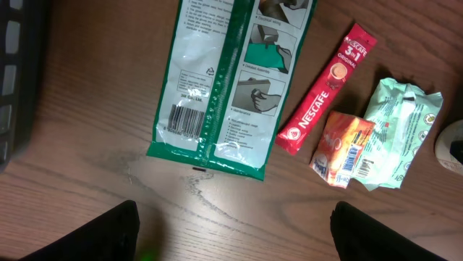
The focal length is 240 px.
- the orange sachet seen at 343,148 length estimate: 7.2 centimetres
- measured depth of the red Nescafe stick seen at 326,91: 26.2 centimetres
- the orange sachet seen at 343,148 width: 4.6 centimetres
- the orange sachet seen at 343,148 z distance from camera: 23.4 centimetres
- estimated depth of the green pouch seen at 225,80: 24.6 centimetres
